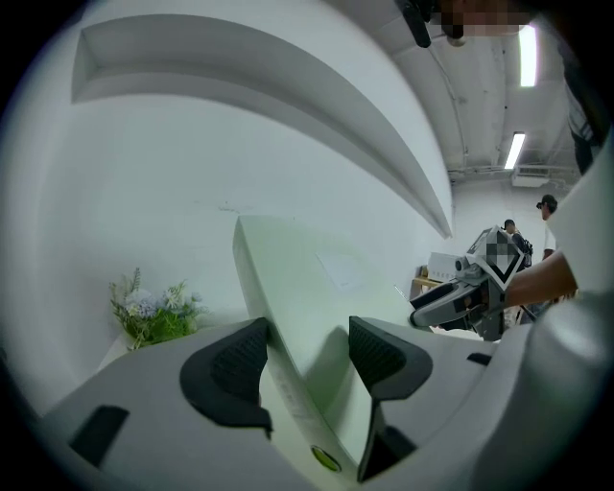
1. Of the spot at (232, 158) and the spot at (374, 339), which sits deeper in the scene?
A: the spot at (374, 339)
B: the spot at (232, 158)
B
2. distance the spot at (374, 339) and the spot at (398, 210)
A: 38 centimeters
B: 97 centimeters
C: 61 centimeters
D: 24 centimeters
B
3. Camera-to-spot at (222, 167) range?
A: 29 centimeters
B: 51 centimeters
A
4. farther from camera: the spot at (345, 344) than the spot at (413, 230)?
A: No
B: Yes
A
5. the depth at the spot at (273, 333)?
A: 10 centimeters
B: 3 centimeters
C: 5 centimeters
A
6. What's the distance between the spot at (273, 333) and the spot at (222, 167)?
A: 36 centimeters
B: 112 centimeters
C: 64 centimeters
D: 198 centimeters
A
